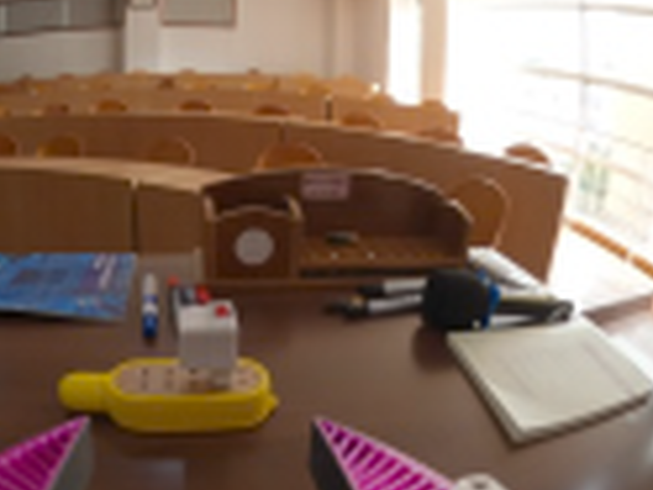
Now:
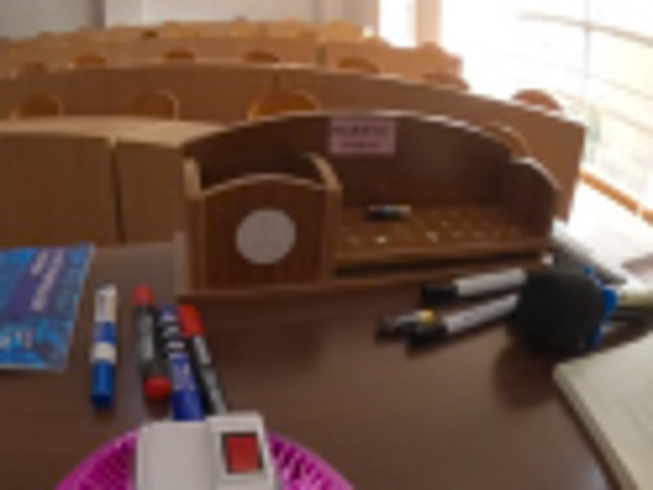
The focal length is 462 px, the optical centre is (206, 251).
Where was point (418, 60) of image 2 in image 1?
[419, 117]
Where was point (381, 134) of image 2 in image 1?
[338, 184]
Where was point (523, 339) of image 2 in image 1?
[428, 319]
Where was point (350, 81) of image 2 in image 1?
[349, 137]
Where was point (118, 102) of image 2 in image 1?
[137, 147]
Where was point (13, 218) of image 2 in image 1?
[37, 246]
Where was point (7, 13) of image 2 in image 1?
[31, 50]
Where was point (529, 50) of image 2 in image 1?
[528, 104]
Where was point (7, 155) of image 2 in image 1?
[37, 188]
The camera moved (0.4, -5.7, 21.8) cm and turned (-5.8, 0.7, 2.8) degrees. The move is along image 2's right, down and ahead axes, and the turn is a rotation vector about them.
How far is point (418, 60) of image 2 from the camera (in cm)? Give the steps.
Same point in image 1: (419, 117)
Lens distortion: too large to triangulate
Depth: about 315.9 cm
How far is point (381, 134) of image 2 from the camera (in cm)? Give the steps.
Same point in image 1: (338, 184)
Lens distortion: too large to triangulate
Depth: about 45.1 cm
